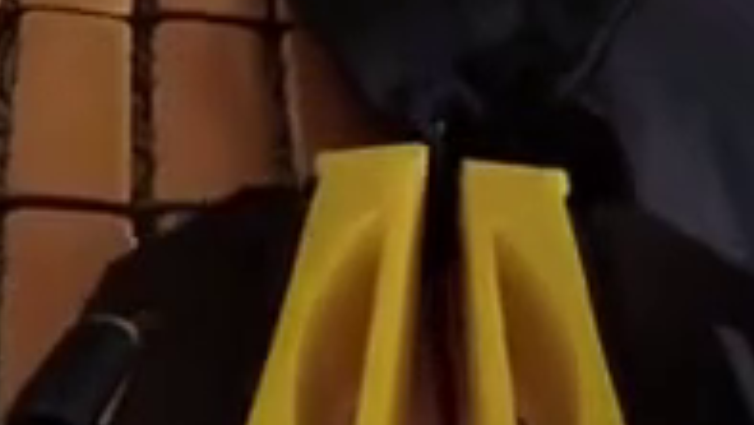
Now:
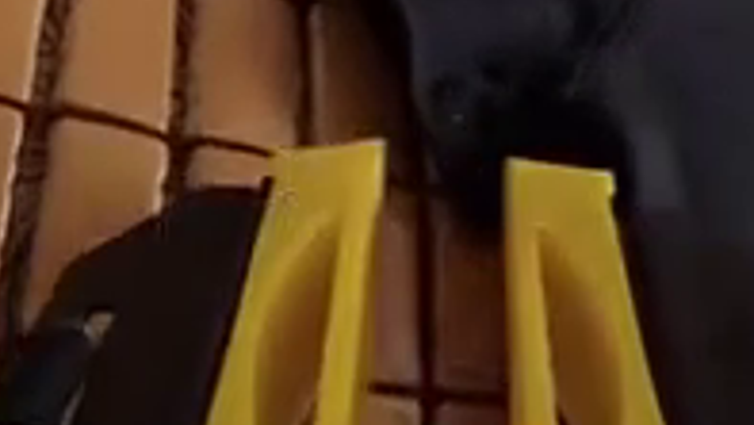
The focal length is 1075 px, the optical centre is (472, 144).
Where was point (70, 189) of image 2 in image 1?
[28, 283]
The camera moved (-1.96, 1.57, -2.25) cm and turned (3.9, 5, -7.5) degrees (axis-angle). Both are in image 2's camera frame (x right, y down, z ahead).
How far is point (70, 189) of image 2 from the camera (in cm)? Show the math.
Same point in image 1: (28, 283)
Lens distortion: too large to triangulate
Depth ≈ 18.4 cm
